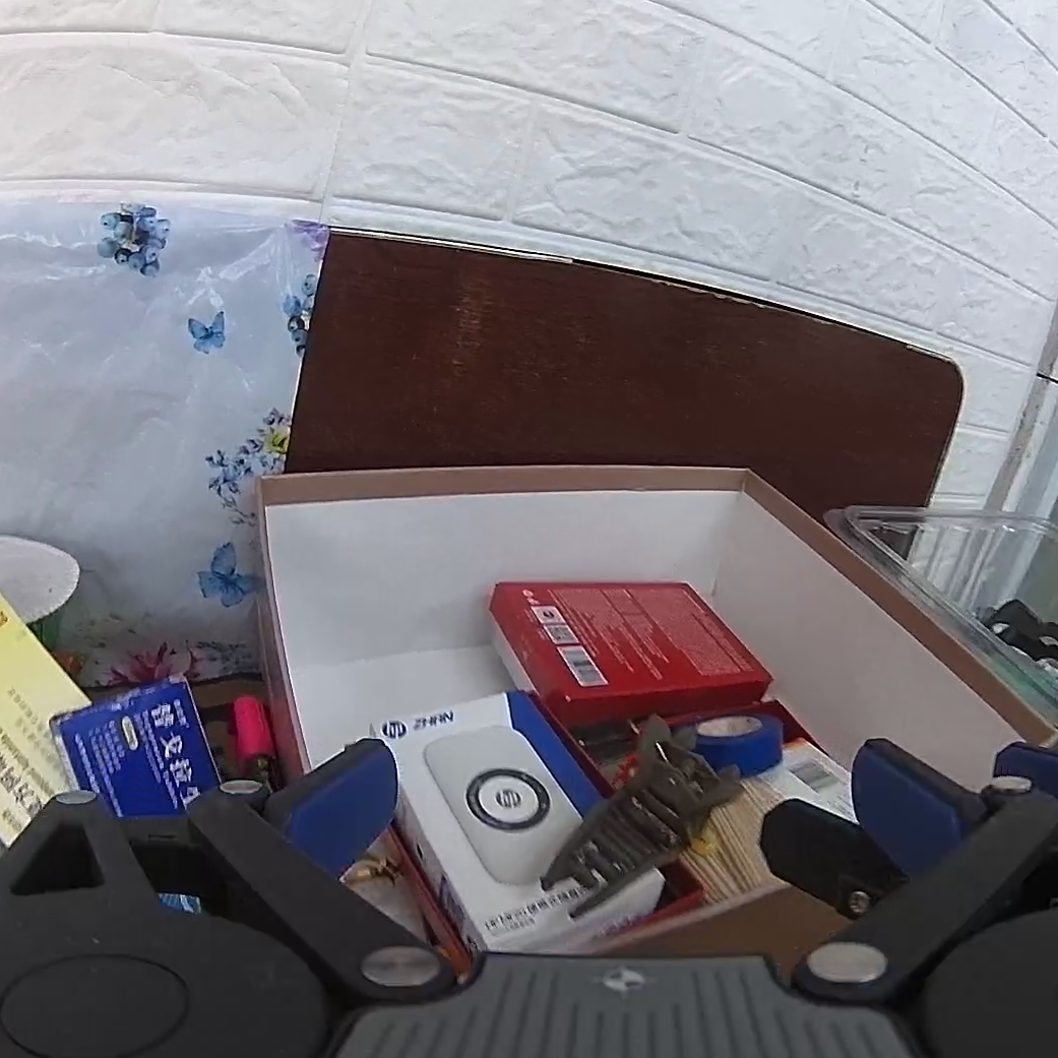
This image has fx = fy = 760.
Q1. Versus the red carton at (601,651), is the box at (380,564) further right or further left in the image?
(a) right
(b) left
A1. b

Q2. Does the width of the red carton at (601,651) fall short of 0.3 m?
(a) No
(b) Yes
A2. b

